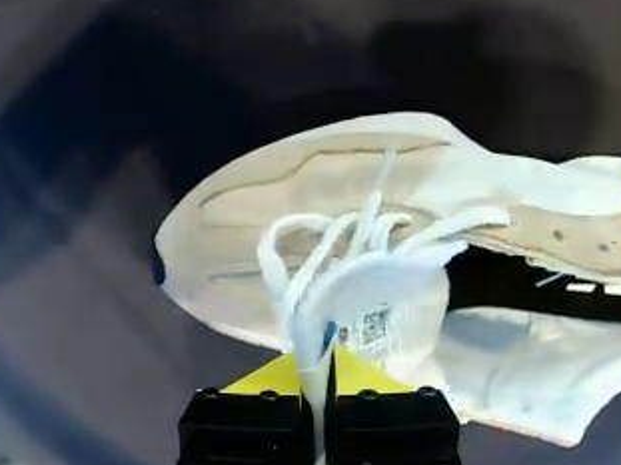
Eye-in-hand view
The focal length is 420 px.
Prompt: depth check: the surface at (122, 324) beyond the surface at (446, 82)?
[A] Yes
[B] No
Response: [A] Yes

Prompt: depth check: the surface at (176, 198) beyond the surface at (260, 294)?
[A] No
[B] Yes
Response: [B] Yes

Prompt: depth check: the surface at (444, 194) beyond the surface at (204, 258)?
[A] No
[B] Yes
Response: [A] No

Prompt: What's the distance from my viewpoint to the surface at (178, 274)?
[A] 11.4 in
[B] 6.8 in
[C] 19.1 in
Response: [B] 6.8 in

